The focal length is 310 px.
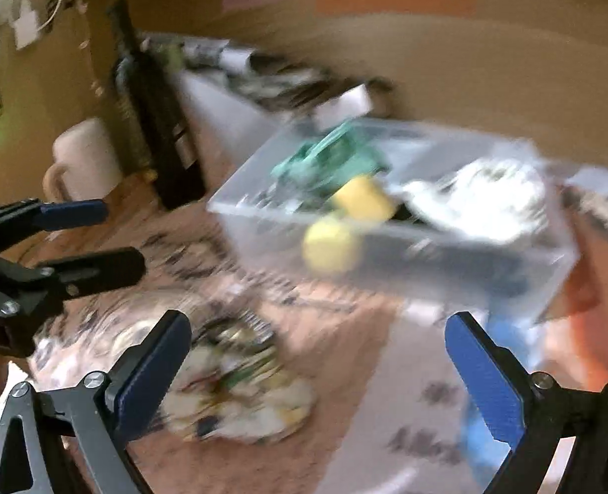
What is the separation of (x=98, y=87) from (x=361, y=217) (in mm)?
427

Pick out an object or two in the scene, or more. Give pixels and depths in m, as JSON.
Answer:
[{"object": "crumpled patterned cloth", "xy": [236, 394], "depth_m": 0.166}]

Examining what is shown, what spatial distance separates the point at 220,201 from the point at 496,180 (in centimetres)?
20.0

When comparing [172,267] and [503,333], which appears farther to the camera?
[172,267]

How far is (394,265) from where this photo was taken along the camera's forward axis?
0.651 ft

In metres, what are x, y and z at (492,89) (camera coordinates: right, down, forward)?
(0.223, -0.185, 0.280)

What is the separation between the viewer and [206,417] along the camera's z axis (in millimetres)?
149

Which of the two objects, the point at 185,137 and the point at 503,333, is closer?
the point at 503,333

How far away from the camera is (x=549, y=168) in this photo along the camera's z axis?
28.5 centimetres

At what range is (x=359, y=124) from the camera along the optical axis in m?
0.300

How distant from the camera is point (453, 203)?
0.607 ft

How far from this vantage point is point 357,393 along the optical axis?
17.2 cm

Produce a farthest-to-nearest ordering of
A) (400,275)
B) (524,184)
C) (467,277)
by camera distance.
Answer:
(400,275) → (467,277) → (524,184)

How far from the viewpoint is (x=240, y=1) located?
36.6 centimetres

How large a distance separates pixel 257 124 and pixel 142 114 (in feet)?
0.477

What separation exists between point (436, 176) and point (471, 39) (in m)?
0.176

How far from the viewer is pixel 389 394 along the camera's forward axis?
0.552 feet

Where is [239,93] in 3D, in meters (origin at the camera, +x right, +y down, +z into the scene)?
(-0.079, -0.183, 0.331)
